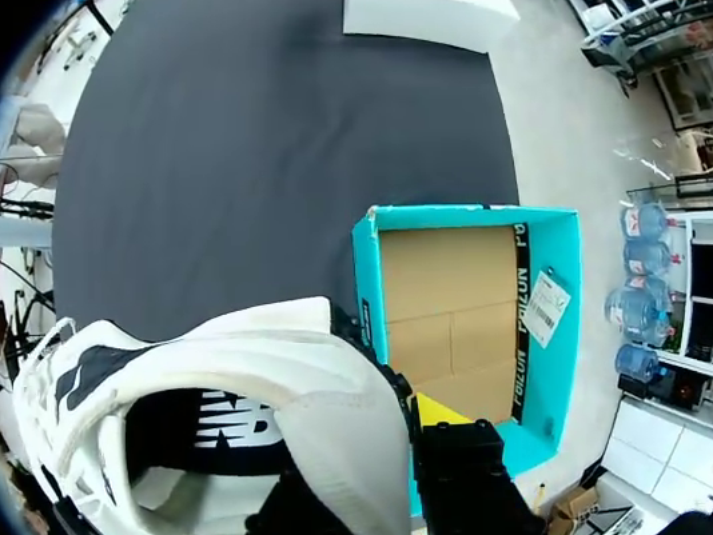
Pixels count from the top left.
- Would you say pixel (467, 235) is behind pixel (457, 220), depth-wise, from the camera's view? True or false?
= True
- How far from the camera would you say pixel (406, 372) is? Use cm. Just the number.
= 41.7
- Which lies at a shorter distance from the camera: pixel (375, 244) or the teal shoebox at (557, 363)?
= pixel (375, 244)
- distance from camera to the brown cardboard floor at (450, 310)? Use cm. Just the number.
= 42.5
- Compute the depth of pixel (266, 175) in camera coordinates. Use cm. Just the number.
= 39.2
